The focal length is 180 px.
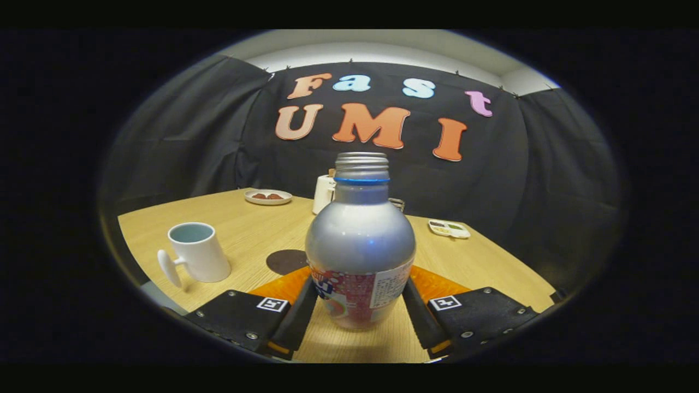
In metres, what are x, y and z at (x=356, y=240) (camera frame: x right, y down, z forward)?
(0.001, 0.024, 0.087)

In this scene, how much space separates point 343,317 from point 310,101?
1150mm

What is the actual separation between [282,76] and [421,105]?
102.8cm

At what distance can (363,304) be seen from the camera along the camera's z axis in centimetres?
9.7

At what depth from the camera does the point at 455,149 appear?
2.496 ft

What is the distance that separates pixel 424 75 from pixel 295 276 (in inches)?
47.17

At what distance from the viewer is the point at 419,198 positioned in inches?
33.15

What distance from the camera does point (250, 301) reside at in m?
0.07

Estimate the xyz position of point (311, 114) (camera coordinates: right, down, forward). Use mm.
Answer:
(-255, -573, 905)

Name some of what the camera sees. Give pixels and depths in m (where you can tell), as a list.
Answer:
- small white tray (449, 228)
- white cup (197, 251)
- dark round coaster (286, 260)
- silver bottle (359, 245): 0.086 m
- white container (323, 193): 0.664 m
- wooden table (246, 228)

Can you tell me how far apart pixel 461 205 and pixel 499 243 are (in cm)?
42.5

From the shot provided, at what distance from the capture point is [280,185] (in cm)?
101.1

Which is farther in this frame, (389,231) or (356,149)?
(356,149)

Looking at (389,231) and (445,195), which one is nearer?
(389,231)

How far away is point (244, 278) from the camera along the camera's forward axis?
0.21 m

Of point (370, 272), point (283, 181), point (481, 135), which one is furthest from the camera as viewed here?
point (283, 181)

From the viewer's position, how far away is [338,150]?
89.9 cm

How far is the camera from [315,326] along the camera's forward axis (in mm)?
154
